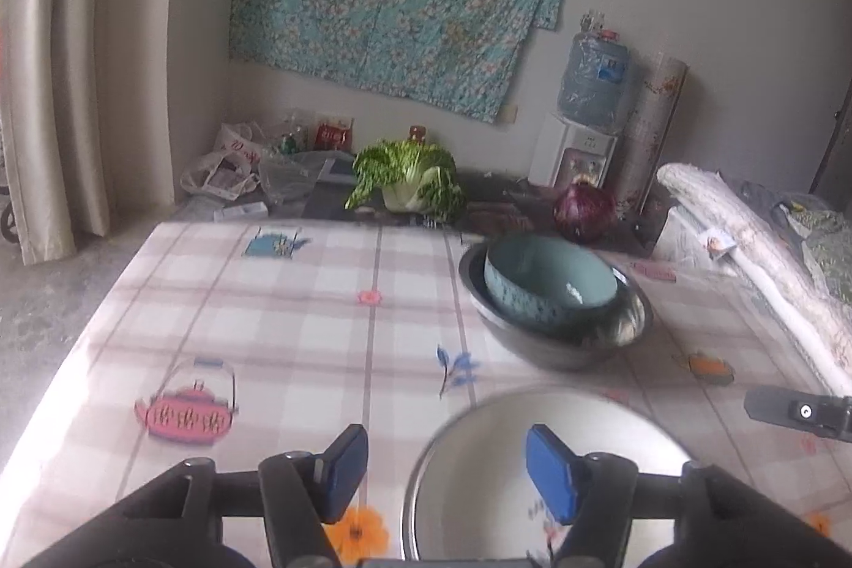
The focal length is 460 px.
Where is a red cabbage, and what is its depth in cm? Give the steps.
Position in the image: (583, 204)
Opposite edges: (556, 198), (610, 228)
Apparent span = √((610 - 556)² + (228 - 198)²) = 62 px
Actual span ≈ 9.2 cm
Depth = focal length · actual span / apparent span = 460 · 9.2 / 62 = 68.3 cm
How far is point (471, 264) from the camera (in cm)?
36.8
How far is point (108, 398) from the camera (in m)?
0.252
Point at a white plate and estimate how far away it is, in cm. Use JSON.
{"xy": [491, 485], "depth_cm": 25.0}
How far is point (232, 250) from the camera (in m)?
0.412
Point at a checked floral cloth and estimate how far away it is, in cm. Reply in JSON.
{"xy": [271, 314], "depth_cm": 35.0}
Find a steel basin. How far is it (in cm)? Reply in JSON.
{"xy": [565, 347], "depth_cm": 31.5}
